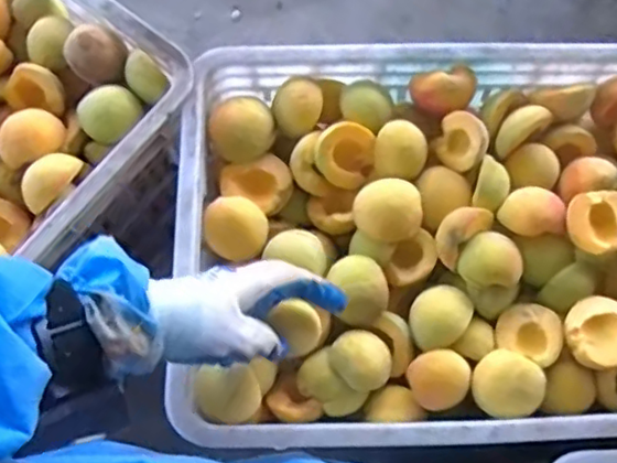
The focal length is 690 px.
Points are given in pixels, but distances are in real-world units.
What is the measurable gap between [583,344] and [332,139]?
0.286 metres

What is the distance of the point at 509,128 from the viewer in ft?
2.137

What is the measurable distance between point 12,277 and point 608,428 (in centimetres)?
45.9

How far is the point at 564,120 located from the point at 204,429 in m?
0.441

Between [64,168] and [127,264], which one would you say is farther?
[64,168]

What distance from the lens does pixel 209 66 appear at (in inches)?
25.68

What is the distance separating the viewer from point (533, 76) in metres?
0.677

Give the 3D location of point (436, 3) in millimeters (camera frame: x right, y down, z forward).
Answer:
(189, -335, 1003)

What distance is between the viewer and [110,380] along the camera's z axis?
43.5 centimetres

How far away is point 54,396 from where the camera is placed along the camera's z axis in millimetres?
419

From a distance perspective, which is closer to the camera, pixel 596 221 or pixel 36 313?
pixel 36 313

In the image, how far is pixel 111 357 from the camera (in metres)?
0.420

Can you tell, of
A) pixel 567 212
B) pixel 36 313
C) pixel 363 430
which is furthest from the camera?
pixel 567 212

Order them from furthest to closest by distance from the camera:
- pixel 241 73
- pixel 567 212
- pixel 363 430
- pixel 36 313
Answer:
pixel 241 73 > pixel 567 212 > pixel 363 430 > pixel 36 313

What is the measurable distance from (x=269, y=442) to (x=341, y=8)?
67.7cm

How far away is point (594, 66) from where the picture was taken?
0.668m

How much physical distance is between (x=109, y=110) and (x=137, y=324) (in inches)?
11.63

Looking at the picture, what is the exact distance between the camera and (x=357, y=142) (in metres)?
0.643

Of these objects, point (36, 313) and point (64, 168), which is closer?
point (36, 313)

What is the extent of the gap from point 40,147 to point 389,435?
1.328 ft

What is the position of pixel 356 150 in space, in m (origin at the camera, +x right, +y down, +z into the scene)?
(0.045, -0.077, 0.648)

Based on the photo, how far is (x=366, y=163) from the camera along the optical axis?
2.163 ft

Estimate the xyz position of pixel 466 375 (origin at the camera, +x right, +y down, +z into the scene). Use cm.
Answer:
(13.6, 12.4, 58.6)
